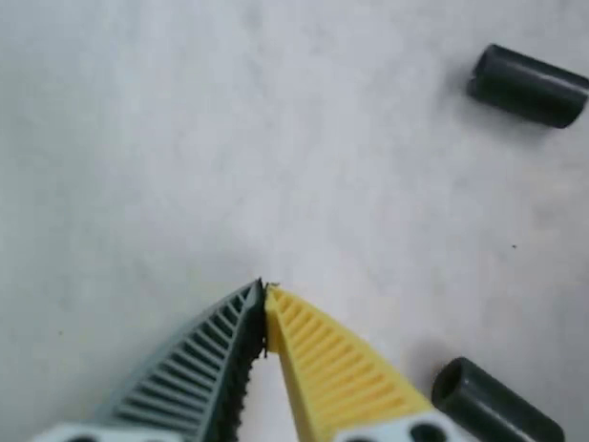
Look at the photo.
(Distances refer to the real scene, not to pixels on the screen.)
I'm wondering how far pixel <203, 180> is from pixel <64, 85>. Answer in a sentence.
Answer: The real-world distance between pixel <64, 85> and pixel <203, 180> is approximately 5.9 centimetres.
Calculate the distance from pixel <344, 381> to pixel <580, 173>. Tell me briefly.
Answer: Straight-line distance, pixel <344, 381> to pixel <580, 173>: 11.5 centimetres.
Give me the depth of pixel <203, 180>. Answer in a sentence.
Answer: From where the picture was taken, pixel <203, 180> is about 14.5 centimetres away.
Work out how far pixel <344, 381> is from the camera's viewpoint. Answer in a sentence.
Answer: The depth of pixel <344, 381> is 9.0 centimetres.
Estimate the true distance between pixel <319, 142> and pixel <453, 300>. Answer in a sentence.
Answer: The segment joining pixel <319, 142> and pixel <453, 300> has a length of 6.8 centimetres.
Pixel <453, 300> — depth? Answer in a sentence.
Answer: The depth of pixel <453, 300> is 14.0 centimetres.
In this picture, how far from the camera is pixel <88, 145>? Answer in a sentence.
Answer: Pixel <88, 145> appears at a camera distance of 14.6 centimetres.
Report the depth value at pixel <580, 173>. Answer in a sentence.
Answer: Pixel <580, 173> is at a depth of 14.6 centimetres.
